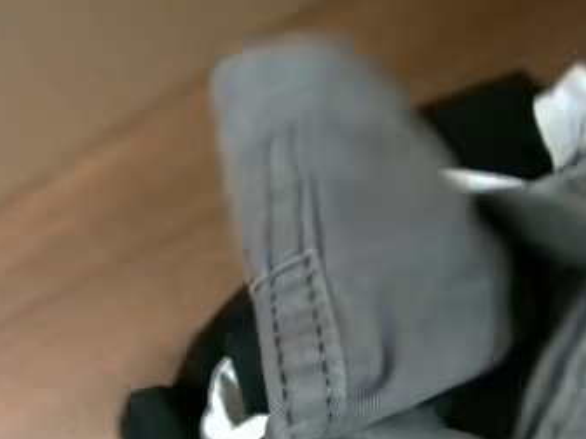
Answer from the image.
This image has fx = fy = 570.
Estimate the camera's range to pixel [105, 87].
A) 138.2 cm
B) 42.6 cm
C) 93.3 cm
D) 63.0 cm
B
What's the depth to pixel [30, 342]?
A) 26.4 cm
B) 39.5 cm
B
Judging by depth only, is pixel [190, 413] nearer to the viewer than pixel [159, 286]?
A) No
B) Yes
B
depth of pixel [154, 189]
A) 115.7 cm
B) 26.2 cm
C) 70.5 cm
D) 43.0 cm
D
Tell me the distance from the camera to pixel [103, 180].
A) 44.4 cm
B) 92.2 cm
C) 10.3 cm
D) 21.4 cm
A
Give me the depth of pixel [98, 330].
A) 80.8 cm
B) 38.7 cm
B
For the log: distance between pixel [154, 189] and pixel [30, 342]?
A) 24.1 cm
B) 14.1 cm
C) 41.2 cm
B
